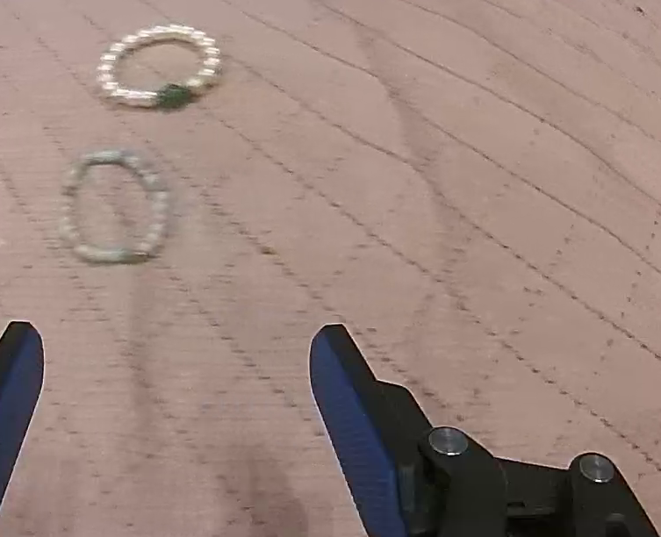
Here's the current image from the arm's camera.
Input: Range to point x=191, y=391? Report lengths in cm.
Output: Looks like 18.0 centimetres.
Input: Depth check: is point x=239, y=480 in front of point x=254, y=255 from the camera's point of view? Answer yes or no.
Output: Yes
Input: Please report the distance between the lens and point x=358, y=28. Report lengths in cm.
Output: I'd say 27.5 centimetres.
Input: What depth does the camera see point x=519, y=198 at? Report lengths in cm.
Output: Looks like 21.6 centimetres.
